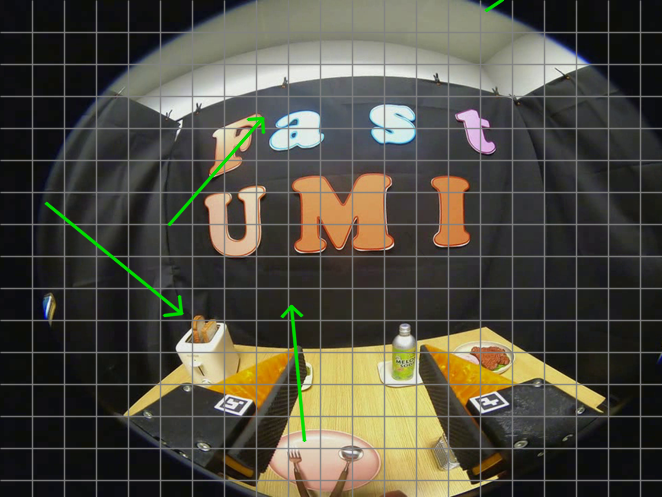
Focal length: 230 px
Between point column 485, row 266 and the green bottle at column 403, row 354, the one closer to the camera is the green bottle at column 403, row 354.
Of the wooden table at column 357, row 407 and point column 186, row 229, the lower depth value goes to the wooden table at column 357, row 407.
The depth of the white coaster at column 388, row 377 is 49.5 cm.
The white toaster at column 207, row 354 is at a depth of 43.4 cm.
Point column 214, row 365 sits 43.7 cm from the camera.
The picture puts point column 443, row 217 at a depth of 74.6 cm.
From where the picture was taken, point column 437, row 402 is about 7.9 cm away.
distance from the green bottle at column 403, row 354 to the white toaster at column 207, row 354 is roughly 47.7 cm
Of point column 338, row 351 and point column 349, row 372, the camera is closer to point column 349, row 372.
